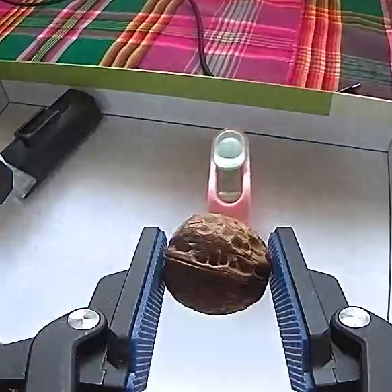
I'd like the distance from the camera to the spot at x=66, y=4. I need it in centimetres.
33.3 centimetres
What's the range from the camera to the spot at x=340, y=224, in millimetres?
182 millimetres
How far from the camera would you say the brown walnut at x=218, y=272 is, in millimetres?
110 millimetres
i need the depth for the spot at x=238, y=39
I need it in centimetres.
27.4 centimetres
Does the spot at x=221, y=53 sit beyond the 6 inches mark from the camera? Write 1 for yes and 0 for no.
1
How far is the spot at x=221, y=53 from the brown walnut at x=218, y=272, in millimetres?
195 millimetres
